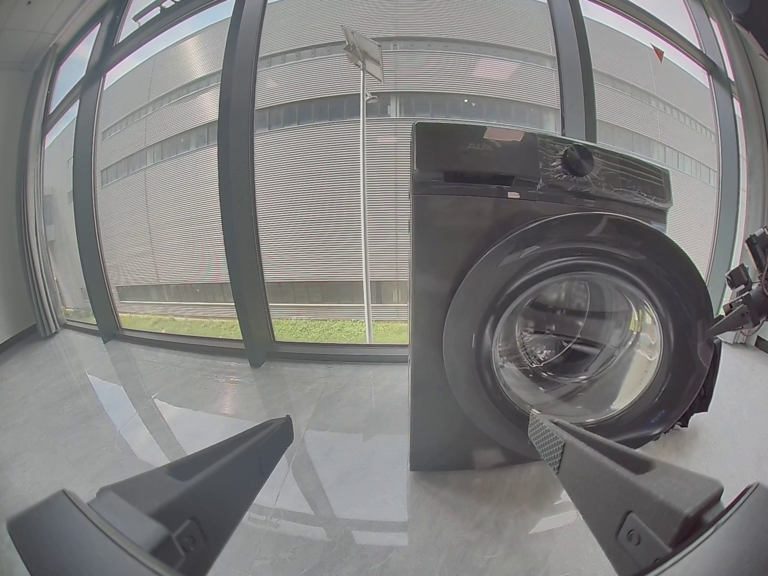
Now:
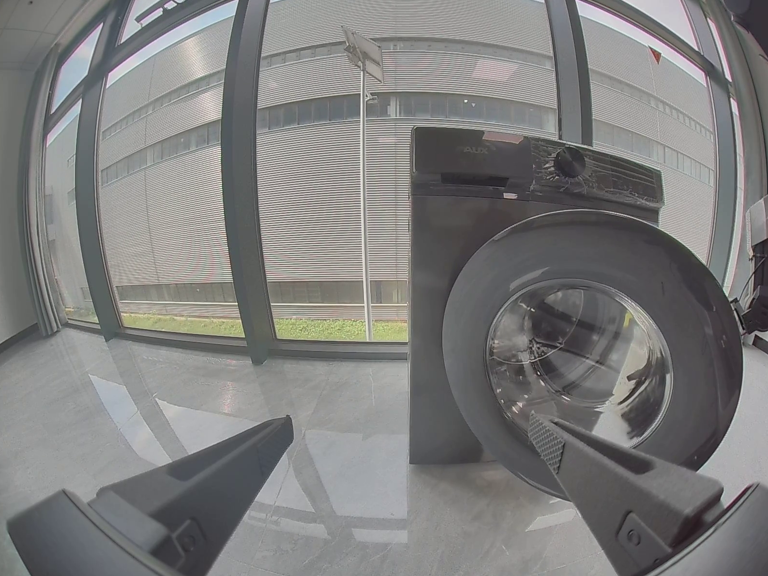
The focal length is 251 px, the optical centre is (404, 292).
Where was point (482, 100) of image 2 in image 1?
[484, 100]
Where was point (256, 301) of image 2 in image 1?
[254, 302]
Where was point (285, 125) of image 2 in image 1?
[285, 125]
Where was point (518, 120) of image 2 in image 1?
[518, 120]
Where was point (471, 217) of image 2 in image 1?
[474, 217]
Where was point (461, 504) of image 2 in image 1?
[463, 510]
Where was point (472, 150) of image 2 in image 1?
[476, 147]
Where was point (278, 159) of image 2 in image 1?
[277, 159]
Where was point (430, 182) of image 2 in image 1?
[433, 180]
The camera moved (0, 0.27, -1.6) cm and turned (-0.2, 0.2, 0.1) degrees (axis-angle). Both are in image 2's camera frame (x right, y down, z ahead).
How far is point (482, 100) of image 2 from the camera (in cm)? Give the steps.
Same point in image 1: (484, 100)
Lens distortion: too large to triangulate
Depth ≈ 89.3 cm
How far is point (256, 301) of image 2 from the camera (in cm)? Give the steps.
Same point in image 1: (254, 302)
Lens distortion: too large to triangulate
Depth ≈ 108.0 cm
